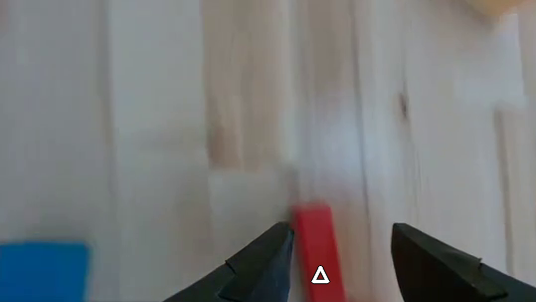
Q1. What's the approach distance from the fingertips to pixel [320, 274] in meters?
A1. 0.018 m.

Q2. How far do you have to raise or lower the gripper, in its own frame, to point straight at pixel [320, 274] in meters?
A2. Down by 0.028 m.

